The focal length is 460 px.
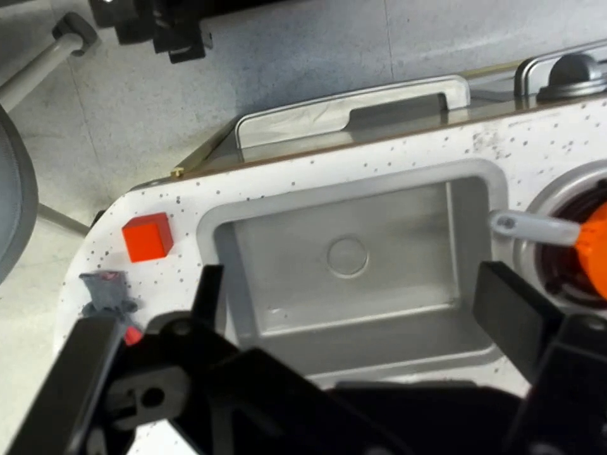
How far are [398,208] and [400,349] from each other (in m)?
0.131

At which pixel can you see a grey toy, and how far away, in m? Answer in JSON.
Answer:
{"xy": [107, 293], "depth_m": 0.373}

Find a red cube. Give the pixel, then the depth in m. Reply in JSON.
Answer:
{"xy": [147, 237], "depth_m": 0.350}

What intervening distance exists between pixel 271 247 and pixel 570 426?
384 mm

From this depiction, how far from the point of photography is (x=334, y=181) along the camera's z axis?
1.205ft

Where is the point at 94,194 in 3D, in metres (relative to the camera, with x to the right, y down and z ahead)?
(-0.433, -0.069, 0.937)

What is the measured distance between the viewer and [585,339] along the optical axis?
11.4 cm

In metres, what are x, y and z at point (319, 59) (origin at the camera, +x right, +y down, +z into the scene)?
(0.029, -0.314, 0.866)

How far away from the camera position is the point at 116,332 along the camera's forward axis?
0.107 meters

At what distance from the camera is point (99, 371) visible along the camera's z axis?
3.71 inches

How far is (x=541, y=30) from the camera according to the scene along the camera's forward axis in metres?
0.859

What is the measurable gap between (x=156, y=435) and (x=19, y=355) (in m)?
0.817

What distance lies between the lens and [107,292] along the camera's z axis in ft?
1.222

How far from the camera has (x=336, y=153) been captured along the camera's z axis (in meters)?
0.361

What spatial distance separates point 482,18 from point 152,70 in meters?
0.609

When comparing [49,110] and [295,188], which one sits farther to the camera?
[49,110]

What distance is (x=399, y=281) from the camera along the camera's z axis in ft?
1.537

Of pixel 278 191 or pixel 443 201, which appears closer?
pixel 278 191

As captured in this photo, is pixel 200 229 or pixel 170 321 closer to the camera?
pixel 170 321
